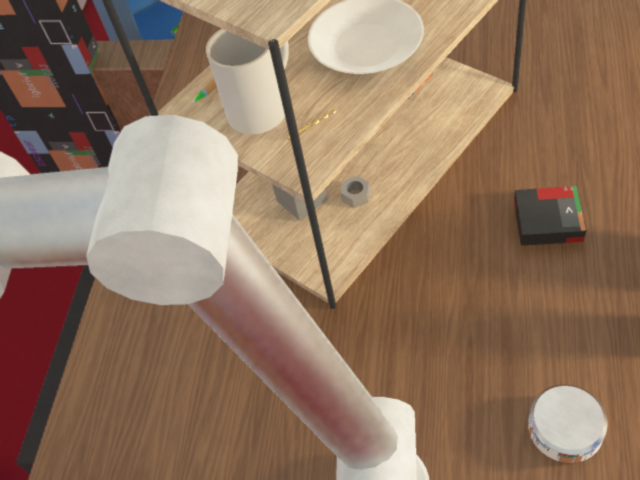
The camera sees the can @ 567,423 at a depth of 91.2 centimeters.
The depth of the nut @ 352,186 is 117.0 centimeters.
The plate @ 365,35 sits 103.0 centimeters from the camera.
The estimated depth of the mug @ 246,82 from the camera is 89.2 centimeters.
